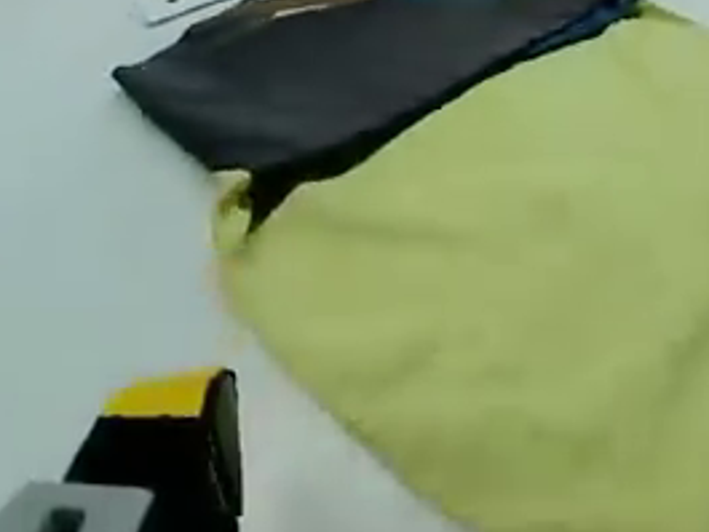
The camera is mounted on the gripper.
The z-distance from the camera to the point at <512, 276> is 0.193 m.
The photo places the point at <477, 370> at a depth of 0.170 m.
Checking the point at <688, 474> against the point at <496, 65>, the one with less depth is the point at <688, 474>.
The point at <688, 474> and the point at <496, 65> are 0.227 m apart.
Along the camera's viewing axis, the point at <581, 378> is 0.163 m out.
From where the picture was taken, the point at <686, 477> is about 0.135 m away.
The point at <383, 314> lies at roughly 0.188 m from the camera.
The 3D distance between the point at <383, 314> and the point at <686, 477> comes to 0.107 m.
